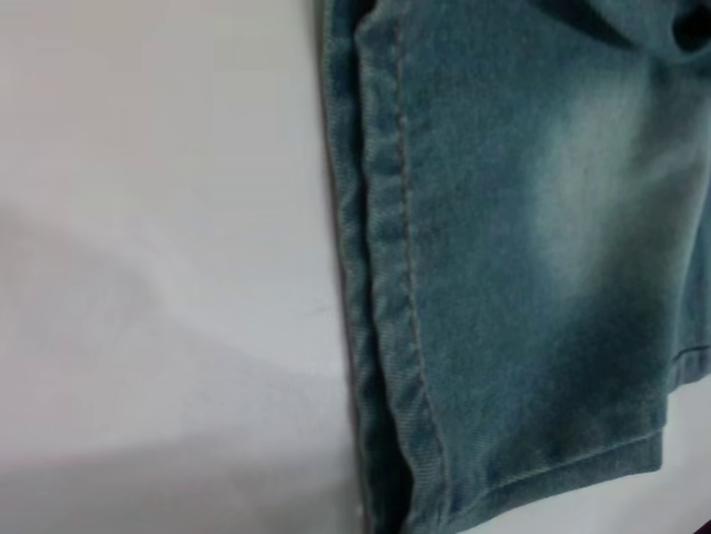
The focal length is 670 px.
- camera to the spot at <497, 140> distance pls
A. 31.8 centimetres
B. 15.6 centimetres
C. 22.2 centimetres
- C. 22.2 centimetres
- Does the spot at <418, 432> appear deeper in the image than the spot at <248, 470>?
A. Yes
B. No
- A. Yes
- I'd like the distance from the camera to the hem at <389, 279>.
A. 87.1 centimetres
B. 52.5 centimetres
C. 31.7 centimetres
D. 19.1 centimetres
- D. 19.1 centimetres
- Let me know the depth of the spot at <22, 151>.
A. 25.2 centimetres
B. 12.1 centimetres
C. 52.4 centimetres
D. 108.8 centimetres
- B. 12.1 centimetres
